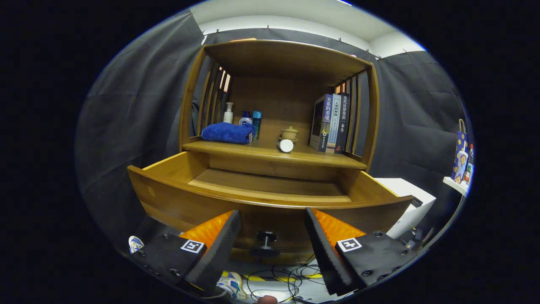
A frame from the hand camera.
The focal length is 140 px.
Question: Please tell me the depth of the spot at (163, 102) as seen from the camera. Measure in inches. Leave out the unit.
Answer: 24.4

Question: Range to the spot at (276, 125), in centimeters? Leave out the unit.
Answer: 66.1

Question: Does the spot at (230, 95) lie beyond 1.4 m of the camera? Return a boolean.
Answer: false

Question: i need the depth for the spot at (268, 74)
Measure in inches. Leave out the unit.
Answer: 20.7

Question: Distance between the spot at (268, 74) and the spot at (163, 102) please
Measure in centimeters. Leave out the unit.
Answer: 70.9

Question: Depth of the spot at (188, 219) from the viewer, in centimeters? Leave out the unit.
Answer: 15.8

